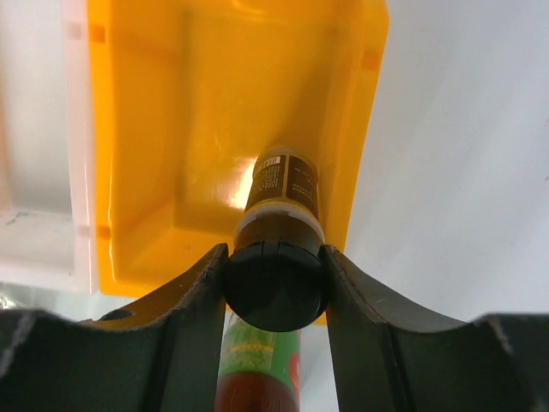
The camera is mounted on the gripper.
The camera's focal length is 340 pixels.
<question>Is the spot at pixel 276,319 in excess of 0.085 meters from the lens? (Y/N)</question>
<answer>Y.</answer>
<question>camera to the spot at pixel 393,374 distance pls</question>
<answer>5.8 centimeters.</answer>
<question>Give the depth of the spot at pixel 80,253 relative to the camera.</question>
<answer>17.7 centimeters.</answer>
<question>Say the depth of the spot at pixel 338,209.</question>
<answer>16.8 centimeters.</answer>
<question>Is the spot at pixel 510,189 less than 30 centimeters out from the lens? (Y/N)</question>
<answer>Y.</answer>
